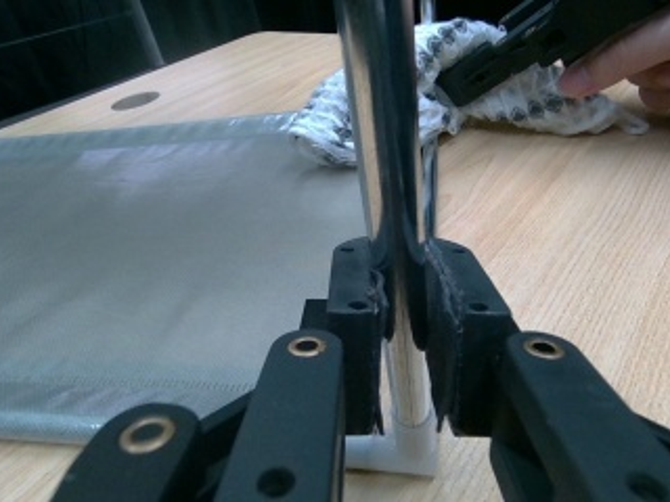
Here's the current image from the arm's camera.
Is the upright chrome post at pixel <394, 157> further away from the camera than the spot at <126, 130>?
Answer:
no
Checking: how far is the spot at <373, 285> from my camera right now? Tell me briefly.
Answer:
That's 8.4 cm.
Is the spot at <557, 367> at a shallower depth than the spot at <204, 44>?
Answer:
yes
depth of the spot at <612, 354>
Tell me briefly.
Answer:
The spot at <612, 354> sits about 14.9 cm away.
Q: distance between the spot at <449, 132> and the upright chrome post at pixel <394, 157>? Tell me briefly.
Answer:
About 24.3 cm.
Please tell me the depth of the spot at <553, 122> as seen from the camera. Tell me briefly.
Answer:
The camera is 27.1 cm from the spot at <553, 122>.
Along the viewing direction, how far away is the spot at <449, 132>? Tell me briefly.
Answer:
29.9 cm or so.
